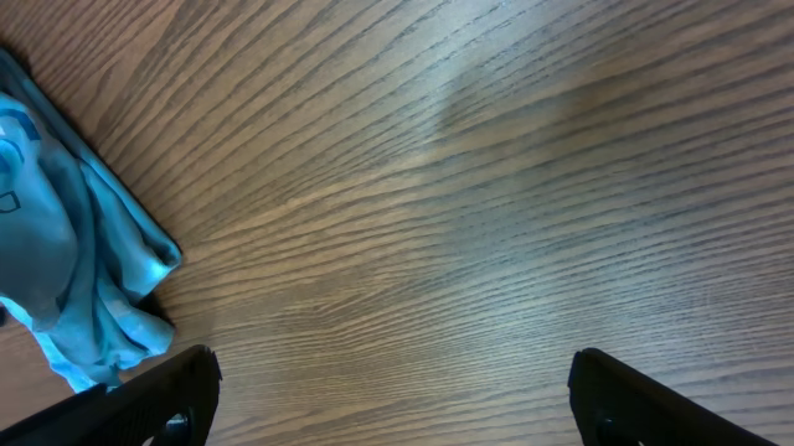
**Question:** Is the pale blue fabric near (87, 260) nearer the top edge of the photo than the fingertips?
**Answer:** yes

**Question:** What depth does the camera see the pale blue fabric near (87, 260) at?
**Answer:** about 28.5 cm

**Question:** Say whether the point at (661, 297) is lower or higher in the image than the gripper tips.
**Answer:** higher

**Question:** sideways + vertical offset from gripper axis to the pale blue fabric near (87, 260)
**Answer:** left by 22.0 cm; down by 7.3 cm

